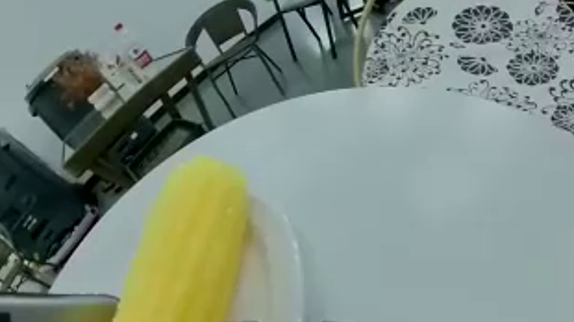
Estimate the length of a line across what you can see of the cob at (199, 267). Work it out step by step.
True size ≈ 5.2 cm
Endpoints: (139, 247), (236, 280)
Apparent size = sqrt((236 - 139)^2 + (280 - 247)^2) = 102 px
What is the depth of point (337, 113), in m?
0.211
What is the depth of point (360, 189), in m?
0.160
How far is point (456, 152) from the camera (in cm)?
14.1
